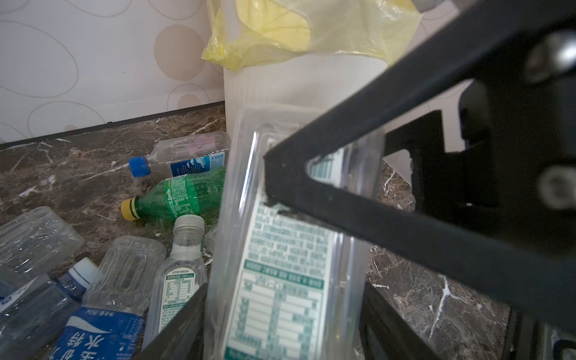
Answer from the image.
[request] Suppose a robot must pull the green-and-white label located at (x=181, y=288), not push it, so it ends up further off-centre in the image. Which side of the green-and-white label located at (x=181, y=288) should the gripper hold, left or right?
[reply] left
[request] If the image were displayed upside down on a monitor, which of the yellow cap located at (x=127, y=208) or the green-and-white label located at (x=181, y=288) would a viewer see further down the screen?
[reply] the yellow cap
